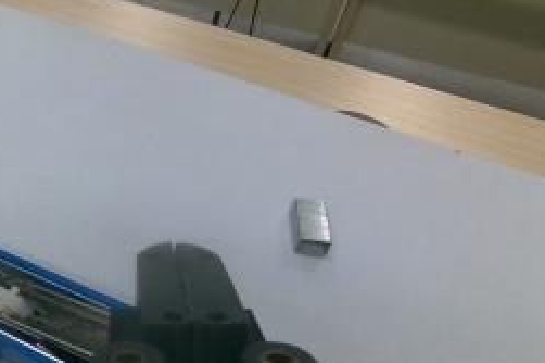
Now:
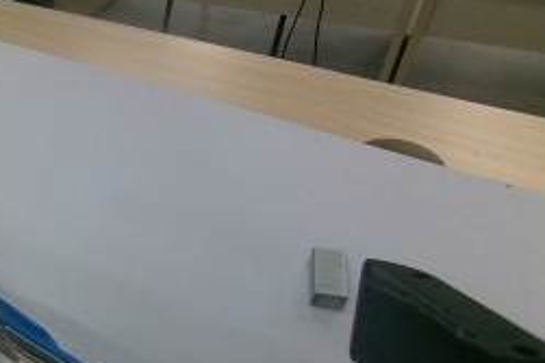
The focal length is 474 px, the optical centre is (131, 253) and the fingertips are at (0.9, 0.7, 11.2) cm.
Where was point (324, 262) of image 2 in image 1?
[306, 211]
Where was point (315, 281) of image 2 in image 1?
[300, 228]
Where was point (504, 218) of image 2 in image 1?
[458, 178]
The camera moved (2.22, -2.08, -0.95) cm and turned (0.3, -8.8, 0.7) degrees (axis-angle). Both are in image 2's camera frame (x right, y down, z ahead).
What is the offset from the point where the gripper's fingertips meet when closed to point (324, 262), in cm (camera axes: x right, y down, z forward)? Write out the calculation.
In image 1: (306, 211)
Lens distortion: small
Corrected for the turn = (306, 211) rotated by (-0.3, 8.8, -0.7) degrees = (394, 208)
Disparity in x = 394 − 324 = 70 px
Pixels from centre = 394 − 131 = 263 px
Depth = (focal length × move right − pixels from centre × move ahead) / disparity = (474 × 2.22 − 263 × (-0.95)) / 70 = (1052.28 − (-249.85)) / 70 = 1302.13 / 70 = 18.6 cm
Right of the camera = (x − centre x) × depth / focal length = (324 − 131) × 18.6 / 474 = 7.6 cm
Down from the camera = (y − centre y) × depth / focal length = (262 − 253) × 18.6 / 474 = 0.4 cm
Offset = (right, down, depth) − fingertips = (7.6, 0.4, 18.6) − (0.9, 0.7, 11.2) = (6.7, -0.3, 7.4) cm
Between the fingers? no
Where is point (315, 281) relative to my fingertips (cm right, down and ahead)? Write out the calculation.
In image 1: (300, 228)
Lens distortion: small
Corrected for the turn = (300, 228) rotated by (-0.3, 8.8, -0.7) degrees = (387, 226)
Disparity in x = 387 − 315 = 72 px
Pixels from centre = 387 − 131 = 256 px
Depth = (focal length × move right − pixels from centre × move ahead) / disparity = (474 × 2.22 − 256 × (-0.95)) / 72 = (1052.28 − (-243.2)) / 72 = 1295.48 / 72 = 18.0 cm
Right of the camera = (x − centre x) × depth / focal length = (315 − 131) × 18.0 / 474 = 7.0 cm
Down from the camera = (y − centre y) × depth / focal length = (281 − 253) × 18.0 / 474 = 1.1 cm
Offset = (right, down, depth) − fingertips = (7.0, 1.1, 18.0) − (0.9, 0.7, 11.2) = (6.1, 0.4, 6.8) cm
Between the fingers? no
